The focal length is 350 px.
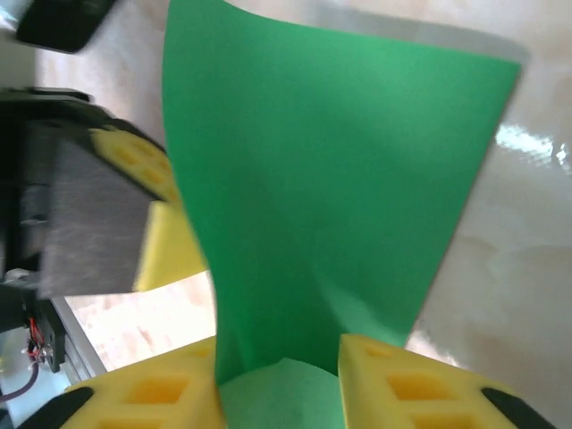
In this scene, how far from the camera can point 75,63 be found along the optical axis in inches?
9.31

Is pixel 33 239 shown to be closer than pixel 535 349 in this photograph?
No

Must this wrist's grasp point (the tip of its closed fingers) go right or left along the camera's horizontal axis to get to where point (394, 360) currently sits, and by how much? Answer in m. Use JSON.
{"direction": "right", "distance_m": 0.022}

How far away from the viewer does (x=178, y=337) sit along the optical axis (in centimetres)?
19.8

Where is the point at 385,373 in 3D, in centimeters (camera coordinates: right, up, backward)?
(2.0, -3.0, -6.9)

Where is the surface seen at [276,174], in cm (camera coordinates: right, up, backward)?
(-0.3, 1.4, -11.6)

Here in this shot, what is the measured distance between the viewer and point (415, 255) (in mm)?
96

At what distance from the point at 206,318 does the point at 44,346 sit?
1.077ft

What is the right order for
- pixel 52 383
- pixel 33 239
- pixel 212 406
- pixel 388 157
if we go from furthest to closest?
pixel 52 383 > pixel 33 239 > pixel 388 157 > pixel 212 406

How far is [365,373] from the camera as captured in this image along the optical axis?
0.07m

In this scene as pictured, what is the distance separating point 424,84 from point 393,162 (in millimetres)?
21

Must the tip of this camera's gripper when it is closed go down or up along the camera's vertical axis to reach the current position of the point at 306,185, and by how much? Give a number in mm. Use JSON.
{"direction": "up", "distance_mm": 46}

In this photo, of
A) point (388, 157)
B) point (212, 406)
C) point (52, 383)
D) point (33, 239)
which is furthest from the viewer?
point (52, 383)

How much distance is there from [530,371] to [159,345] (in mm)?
195

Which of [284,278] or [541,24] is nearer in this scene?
[541,24]

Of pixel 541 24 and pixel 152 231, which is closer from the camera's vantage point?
pixel 541 24

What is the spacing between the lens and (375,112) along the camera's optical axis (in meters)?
0.10

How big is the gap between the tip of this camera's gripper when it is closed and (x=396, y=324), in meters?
0.03

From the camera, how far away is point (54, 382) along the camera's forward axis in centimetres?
41.4

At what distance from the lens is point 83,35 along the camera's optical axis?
0.11 m

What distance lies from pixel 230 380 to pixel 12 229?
0.281 feet

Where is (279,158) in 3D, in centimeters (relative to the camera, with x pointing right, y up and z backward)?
(-0.2, 1.9, -11.5)

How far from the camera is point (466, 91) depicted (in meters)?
0.08

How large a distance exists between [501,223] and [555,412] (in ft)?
0.15

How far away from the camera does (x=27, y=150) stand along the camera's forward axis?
100 mm

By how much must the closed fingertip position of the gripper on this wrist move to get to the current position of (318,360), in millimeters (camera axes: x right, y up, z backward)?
(10, -10, -19)

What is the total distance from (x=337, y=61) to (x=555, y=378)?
0.10 metres
